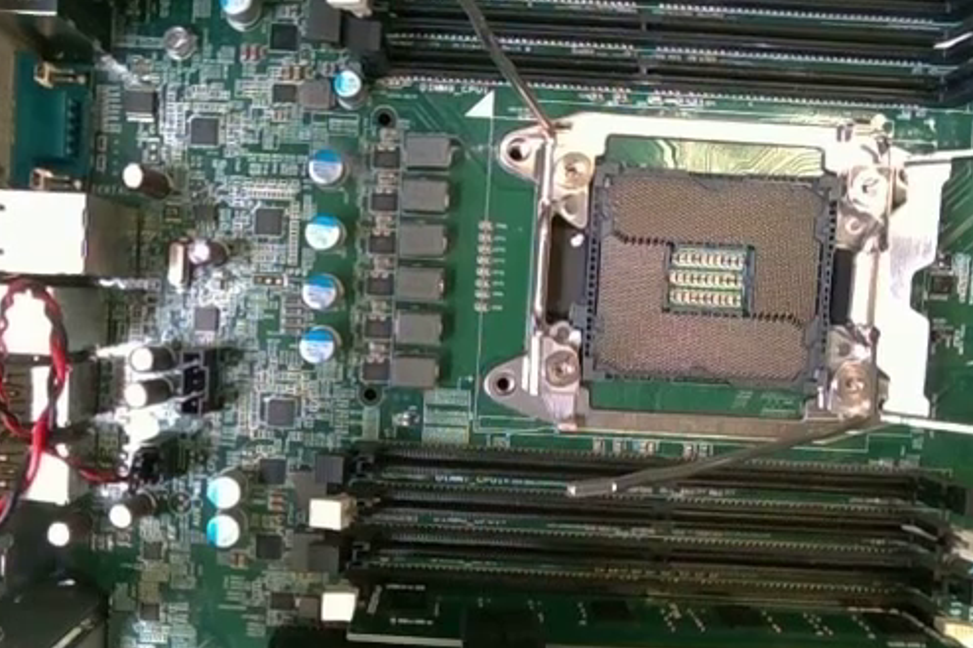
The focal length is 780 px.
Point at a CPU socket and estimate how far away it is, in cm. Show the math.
Location: (733, 274)
Edges: (534, 265), (910, 283)
Apparent size = sqrt((910 - 534)^2 + (283 - 265)^2) = 376 px
Actual size: about 8.6 cm
Depth = focal length * actual size / apparent size = 780 * 8.6 / 376 = 17.8 cm
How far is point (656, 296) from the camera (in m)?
0.186
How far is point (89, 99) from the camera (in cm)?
18.6
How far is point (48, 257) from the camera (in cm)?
15.9
